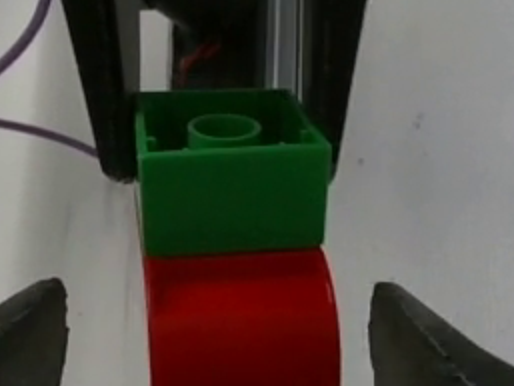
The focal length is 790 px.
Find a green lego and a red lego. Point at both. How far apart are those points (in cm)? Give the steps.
Green lego: at (235, 163), depth ≈ 12.6 cm
Red lego: at (243, 325), depth ≈ 12.7 cm
Offset in the image plane ≈ 2.6 cm
Depth offset = 12.7 - 12.6 = 0.1 cm
Distance = √(offset in the image plane² + depth offset²) = √(2.6² + 0.1²) = 2.6 cm
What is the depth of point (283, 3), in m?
0.536
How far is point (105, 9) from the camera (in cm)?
13.0
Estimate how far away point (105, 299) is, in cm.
57.7
